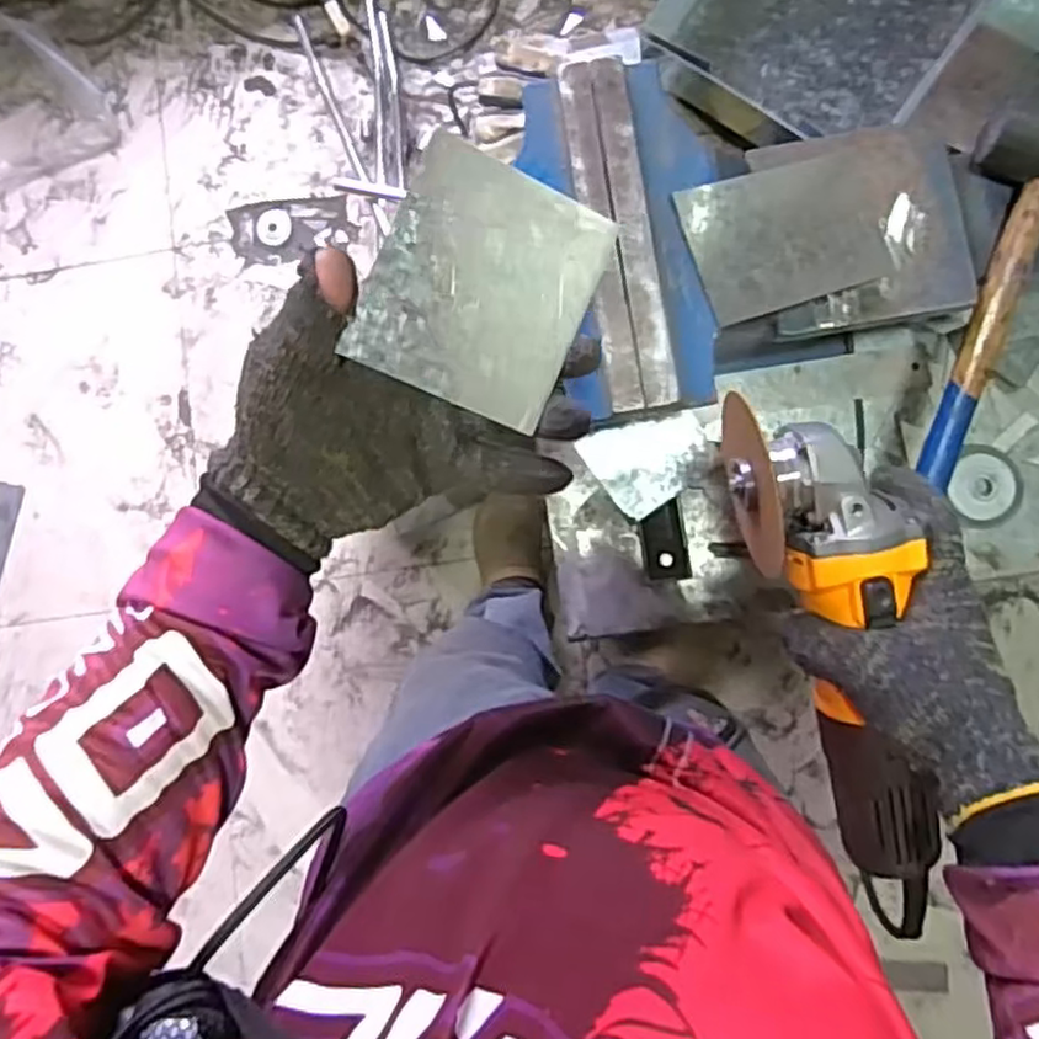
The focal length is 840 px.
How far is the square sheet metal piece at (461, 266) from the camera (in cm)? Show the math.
Edges: (529, 178), (430, 397)
Real size ≈ 11.0 cm
Size in the image = √((529 - 430)² + (397 - 178)²) = 240 px
Depth = focal length · real size / size in the image = 840 · 11.0 / 240 = 38.5 cm
